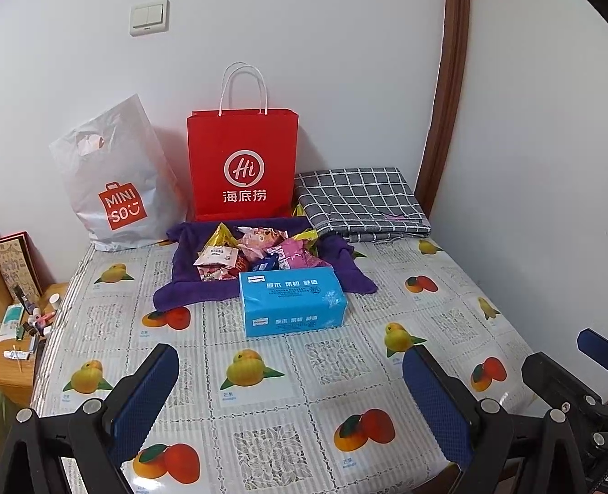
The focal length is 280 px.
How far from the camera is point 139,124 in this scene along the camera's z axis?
0.43 meters

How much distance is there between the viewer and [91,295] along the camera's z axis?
1.353 ft

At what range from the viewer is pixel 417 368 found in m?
0.10

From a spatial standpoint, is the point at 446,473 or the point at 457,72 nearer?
the point at 446,473

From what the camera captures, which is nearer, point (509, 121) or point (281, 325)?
point (281, 325)

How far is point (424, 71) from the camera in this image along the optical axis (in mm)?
656

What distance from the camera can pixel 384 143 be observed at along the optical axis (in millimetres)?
765

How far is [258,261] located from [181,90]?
17.16 inches

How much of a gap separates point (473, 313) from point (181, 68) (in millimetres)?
816

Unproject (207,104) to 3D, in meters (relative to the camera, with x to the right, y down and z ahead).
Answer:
(-0.220, -0.338, 0.566)

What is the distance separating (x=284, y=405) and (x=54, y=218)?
0.78 m

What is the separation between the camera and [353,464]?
0.831ft

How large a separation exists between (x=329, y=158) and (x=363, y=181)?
0.373ft

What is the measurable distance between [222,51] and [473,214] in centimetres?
78.3

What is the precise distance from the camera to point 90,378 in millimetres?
286

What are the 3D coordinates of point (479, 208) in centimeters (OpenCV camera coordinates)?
(50.2, -11.9, 68.1)

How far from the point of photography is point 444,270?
0.60 meters

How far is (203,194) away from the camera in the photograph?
0.58m

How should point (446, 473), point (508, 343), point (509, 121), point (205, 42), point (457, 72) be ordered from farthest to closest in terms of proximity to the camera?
point (457, 72) → point (509, 121) → point (205, 42) → point (508, 343) → point (446, 473)

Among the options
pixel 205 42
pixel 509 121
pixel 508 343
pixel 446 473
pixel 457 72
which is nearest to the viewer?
pixel 446 473

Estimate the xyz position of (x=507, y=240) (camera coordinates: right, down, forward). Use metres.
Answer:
(0.538, -0.028, 0.598)

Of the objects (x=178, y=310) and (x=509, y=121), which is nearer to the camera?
(x=178, y=310)

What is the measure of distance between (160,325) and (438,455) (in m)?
0.46
